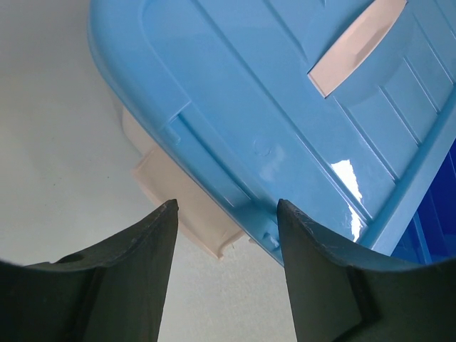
<question>Tell me which way, left or right, the TCP should go for the white side handle near x=353, y=46. Reply in plain English.</question>
<answer>Relative to my fingers, the white side handle near x=353, y=46 is on my right.</answer>
<question>Can you tell me the distance from the gripper's fingers to the blue lid near x=209, y=73? Reply in plain English.</question>
<answer>The Euclidean distance from the gripper fingertips to the blue lid near x=209, y=73 is 7 centimeters.</answer>
<question>What's the approach distance from the fingertips to the white side handle near x=353, y=46? Reply in plain English.</question>
<answer>Moving straight along its axis, the tool tip reaches the level of the white side handle near x=353, y=46 after 12 centimeters.</answer>
